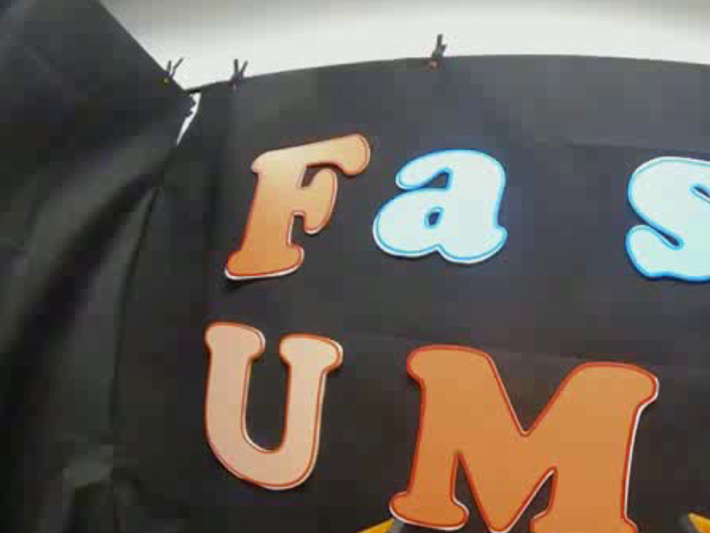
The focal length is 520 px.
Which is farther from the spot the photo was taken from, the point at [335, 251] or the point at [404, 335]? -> The point at [335, 251]
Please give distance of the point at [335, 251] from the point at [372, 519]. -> Roughly 0.555 metres
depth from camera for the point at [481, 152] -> Roughly 0.960 metres
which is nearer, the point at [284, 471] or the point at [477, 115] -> The point at [284, 471]
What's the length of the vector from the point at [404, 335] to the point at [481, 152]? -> Roughly 0.421 metres
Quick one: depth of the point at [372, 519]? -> Roughly 0.770 metres
